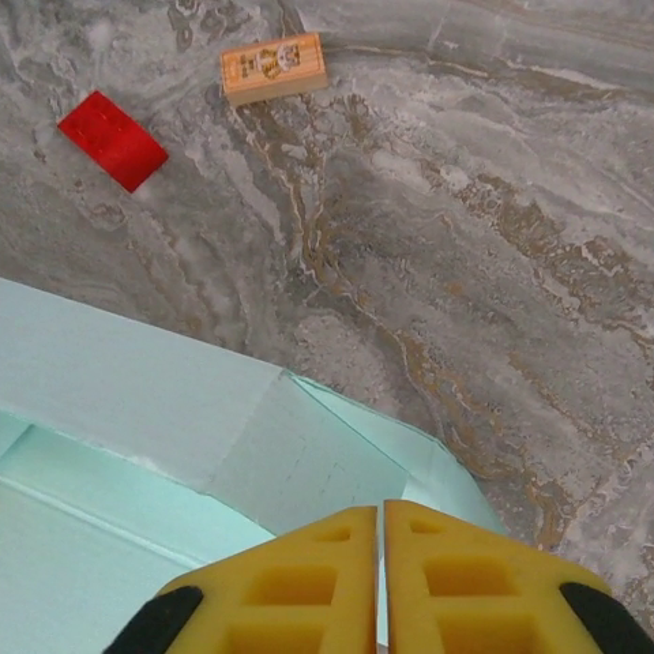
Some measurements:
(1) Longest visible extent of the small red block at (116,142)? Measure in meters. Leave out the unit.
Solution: 0.054
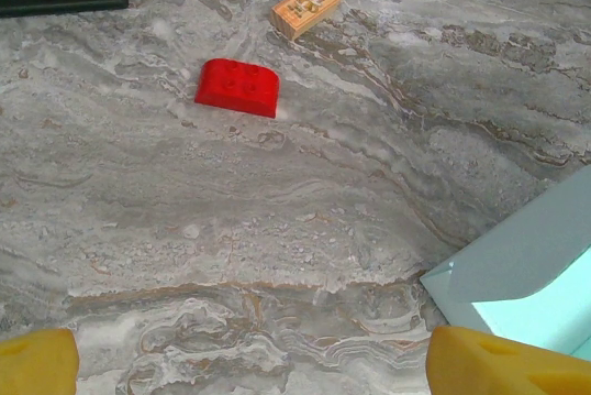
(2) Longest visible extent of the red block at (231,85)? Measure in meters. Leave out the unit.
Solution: 0.060
